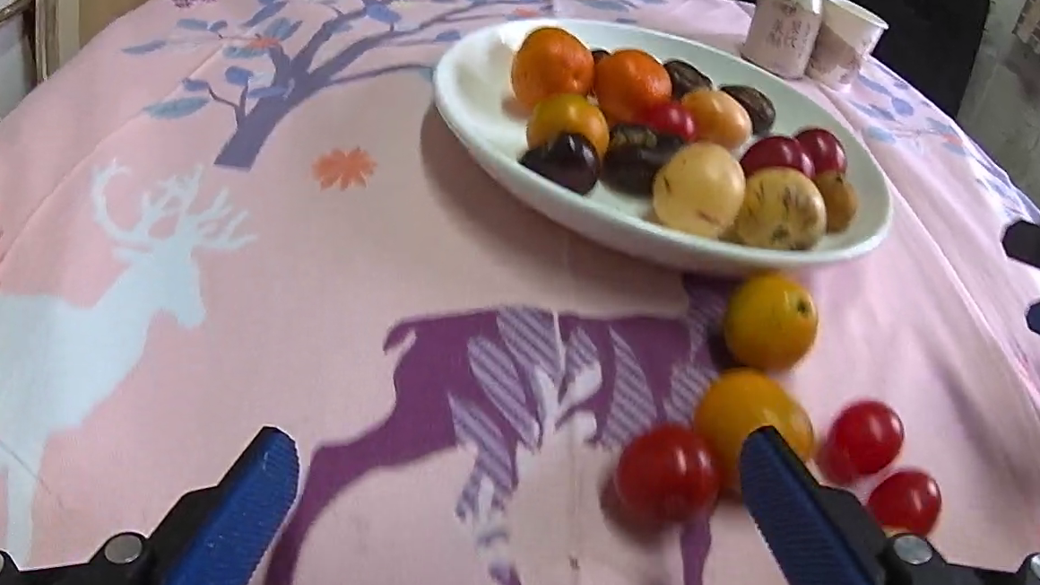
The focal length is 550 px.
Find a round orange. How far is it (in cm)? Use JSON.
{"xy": [741, 401], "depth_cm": 14.8}
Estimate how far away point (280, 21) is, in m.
0.389
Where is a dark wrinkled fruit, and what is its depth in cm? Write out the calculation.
Pixel: (567, 161)
Endpoints: (540, 145), (599, 174)
Size in the image = √((599 − 540)² + (174 − 145)²) = 66 px
Real size ≈ 2.6 cm
Distance = focal length × real size ÷ size in the image = 550 × 2.6 ÷ 66 = 21.7 cm
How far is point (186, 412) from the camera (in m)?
0.149
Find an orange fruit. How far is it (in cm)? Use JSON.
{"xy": [552, 61], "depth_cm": 26.5}
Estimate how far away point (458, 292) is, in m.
0.203
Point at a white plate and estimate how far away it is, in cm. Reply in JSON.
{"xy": [472, 73], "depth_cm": 29.5}
